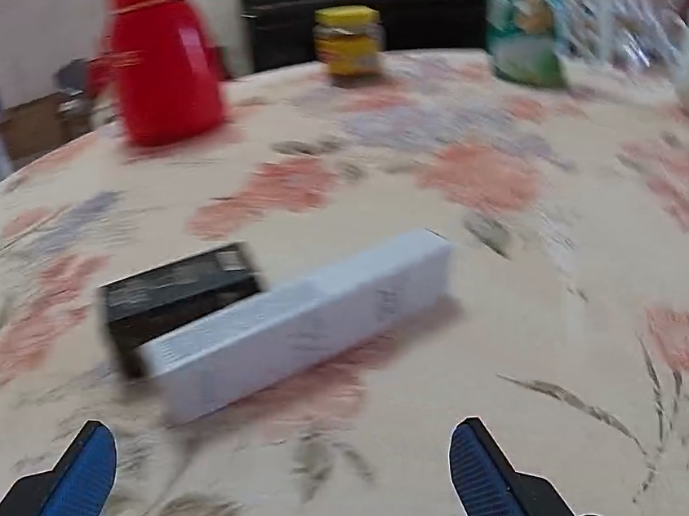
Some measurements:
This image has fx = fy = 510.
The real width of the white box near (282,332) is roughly 0.041 m.
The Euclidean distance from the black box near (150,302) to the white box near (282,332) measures 0.068 m.
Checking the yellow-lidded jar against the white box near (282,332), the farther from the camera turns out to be the yellow-lidded jar.
